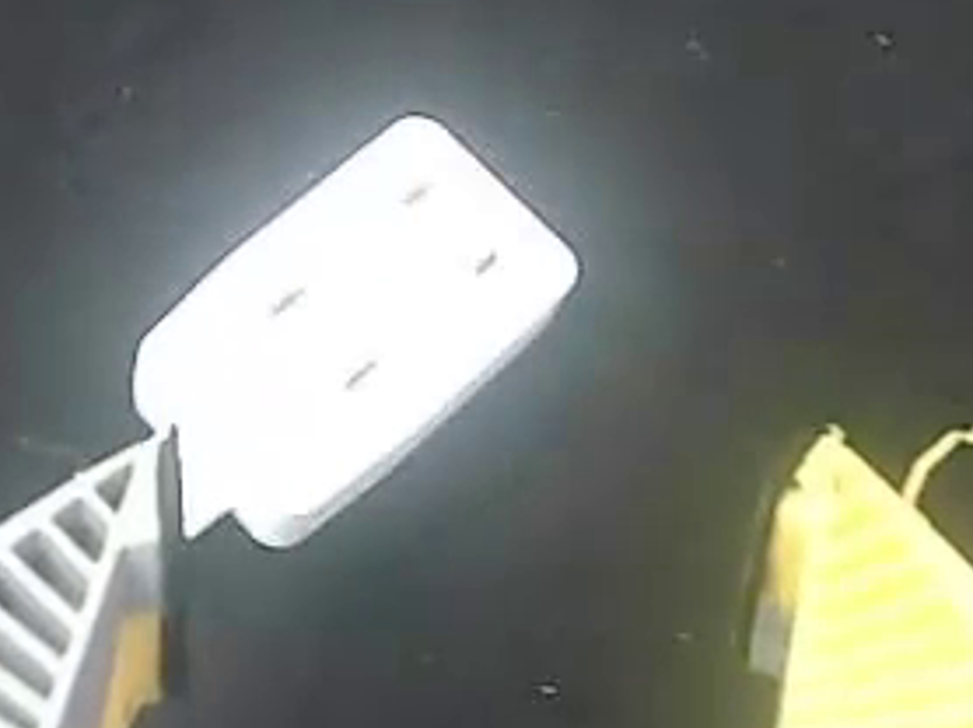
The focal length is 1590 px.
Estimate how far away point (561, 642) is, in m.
0.192
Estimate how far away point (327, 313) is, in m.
0.182
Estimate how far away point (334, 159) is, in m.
0.217
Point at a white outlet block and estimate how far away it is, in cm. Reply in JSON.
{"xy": [355, 320], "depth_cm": 18.2}
